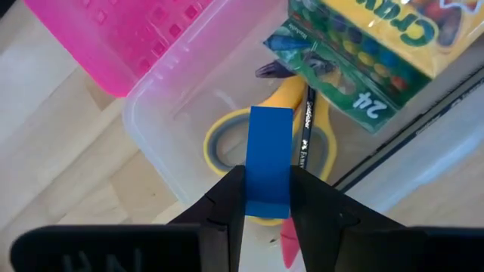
Width-wise, the small blue eraser at 268,159 comes in at 2 cm.
In real life, the small blue eraser at 268,159 is about 5 cm long.
